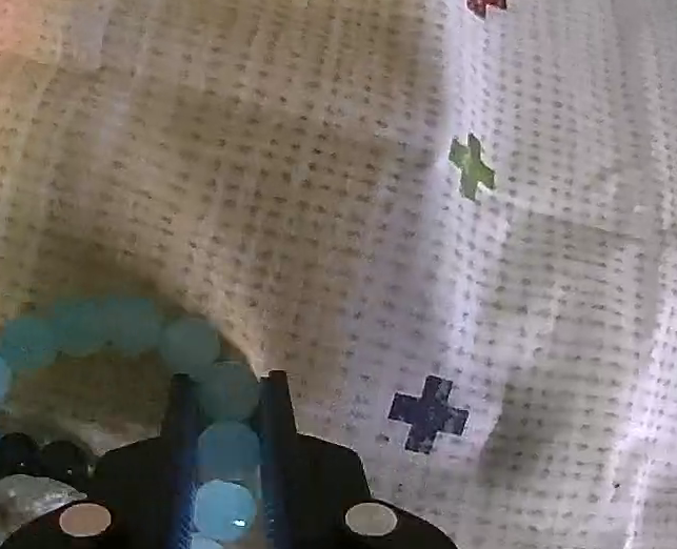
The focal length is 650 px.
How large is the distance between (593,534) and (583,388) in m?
0.033

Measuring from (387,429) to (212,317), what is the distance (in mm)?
41

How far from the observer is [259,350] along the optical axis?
0.123m

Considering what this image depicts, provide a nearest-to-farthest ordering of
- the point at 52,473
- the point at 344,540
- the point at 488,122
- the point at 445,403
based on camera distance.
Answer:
the point at 344,540 < the point at 52,473 < the point at 445,403 < the point at 488,122

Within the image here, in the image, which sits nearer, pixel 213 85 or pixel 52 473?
pixel 52 473

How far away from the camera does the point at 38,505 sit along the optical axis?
0.101 metres

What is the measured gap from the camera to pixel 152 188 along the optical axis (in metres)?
0.128

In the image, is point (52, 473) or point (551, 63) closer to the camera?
point (52, 473)

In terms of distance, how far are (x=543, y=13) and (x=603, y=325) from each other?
0.089m

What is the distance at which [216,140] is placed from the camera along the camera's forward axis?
133 mm

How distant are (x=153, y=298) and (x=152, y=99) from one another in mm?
45

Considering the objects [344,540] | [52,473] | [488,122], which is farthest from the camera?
[488,122]

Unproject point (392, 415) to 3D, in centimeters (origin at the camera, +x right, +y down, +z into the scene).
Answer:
(1.1, 2.8, 12.5)

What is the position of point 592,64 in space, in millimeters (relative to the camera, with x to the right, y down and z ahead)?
(74, -58, 167)

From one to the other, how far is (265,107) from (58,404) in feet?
0.250

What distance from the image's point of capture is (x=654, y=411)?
13.9 centimetres

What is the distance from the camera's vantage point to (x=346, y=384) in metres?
0.125

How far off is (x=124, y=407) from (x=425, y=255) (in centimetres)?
6.8

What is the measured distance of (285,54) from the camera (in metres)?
0.143

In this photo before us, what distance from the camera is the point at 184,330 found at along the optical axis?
0.119 meters

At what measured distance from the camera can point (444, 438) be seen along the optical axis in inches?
4.96

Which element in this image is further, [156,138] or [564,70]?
[564,70]

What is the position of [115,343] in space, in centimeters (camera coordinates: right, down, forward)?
(-4.2, 1.3, 11.7)
